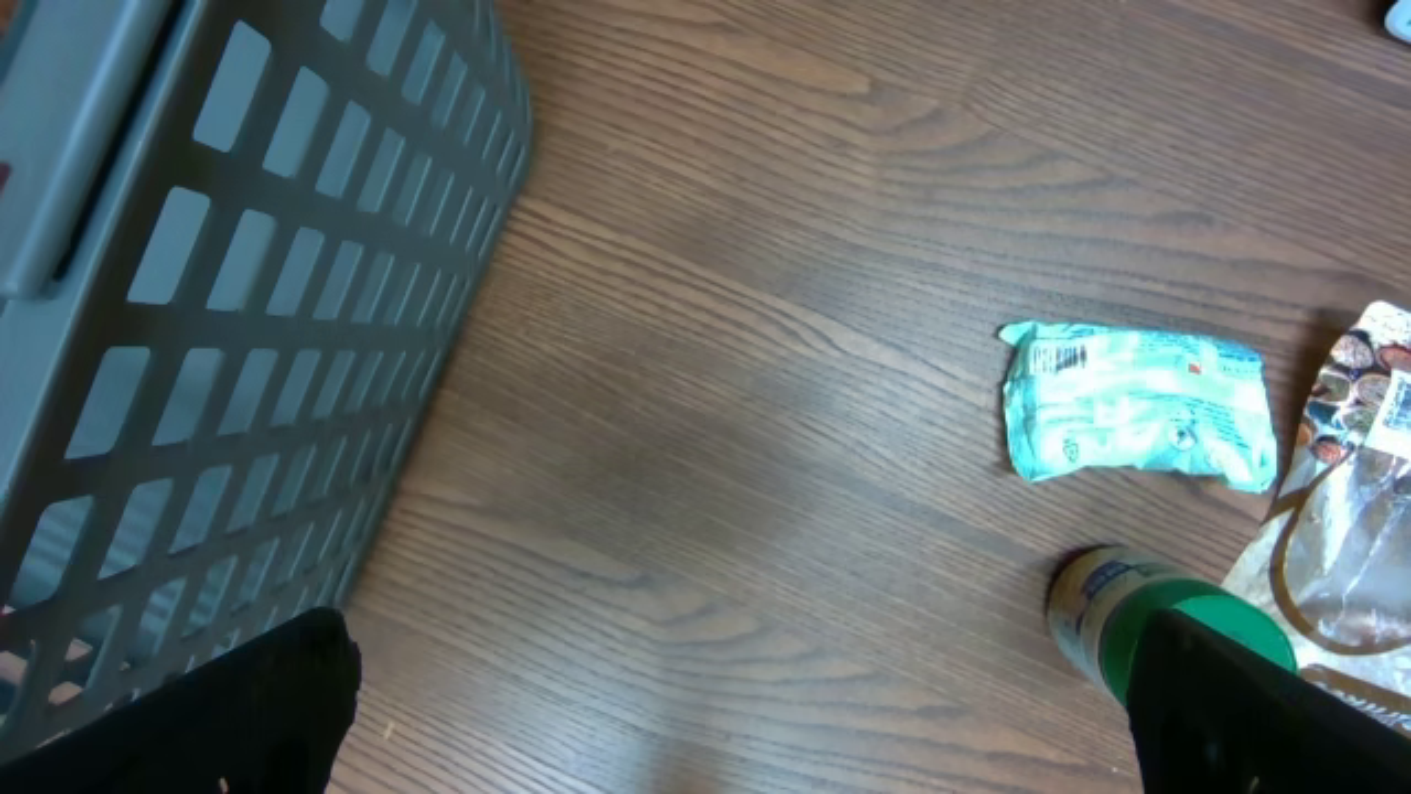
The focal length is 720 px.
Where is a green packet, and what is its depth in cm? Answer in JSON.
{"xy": [1125, 398], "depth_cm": 33.9}
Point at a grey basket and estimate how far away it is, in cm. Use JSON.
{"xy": [223, 353], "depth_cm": 18.1}
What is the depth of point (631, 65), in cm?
37.9
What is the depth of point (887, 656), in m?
0.379
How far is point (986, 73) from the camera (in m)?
0.366
